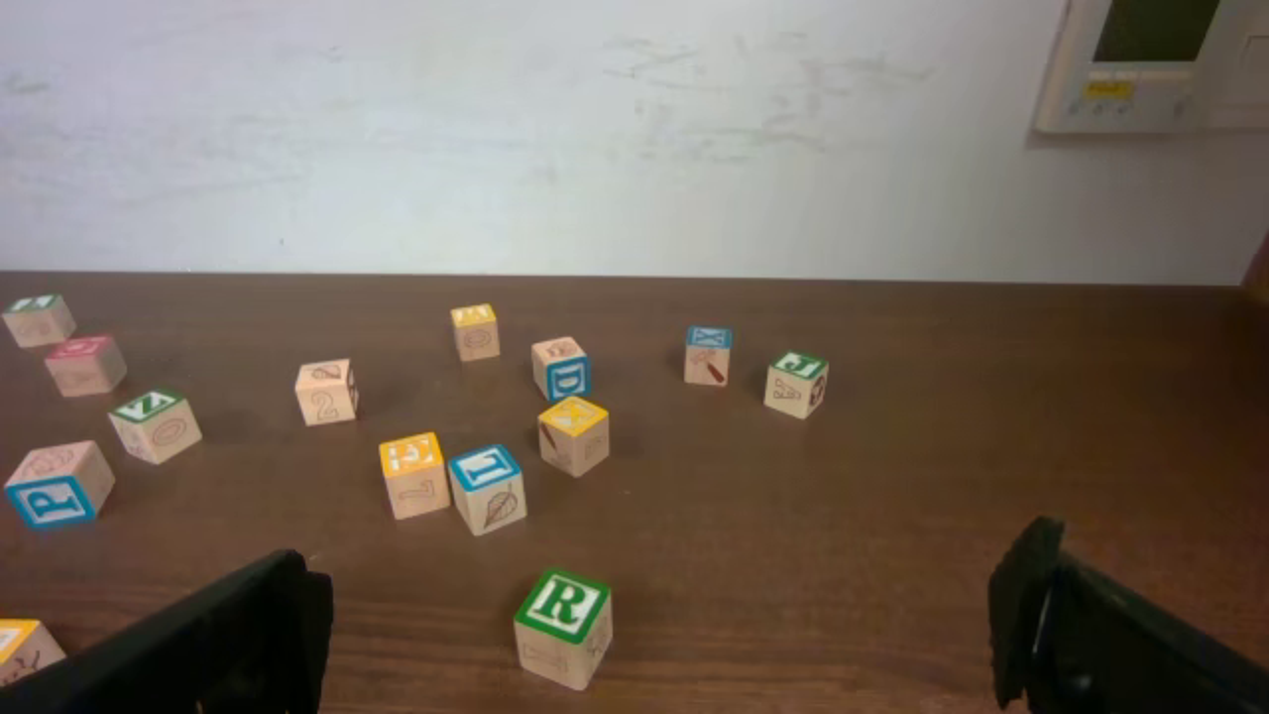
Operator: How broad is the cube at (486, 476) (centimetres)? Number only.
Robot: 3.6
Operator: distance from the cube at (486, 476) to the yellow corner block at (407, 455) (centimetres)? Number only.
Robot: 4.8
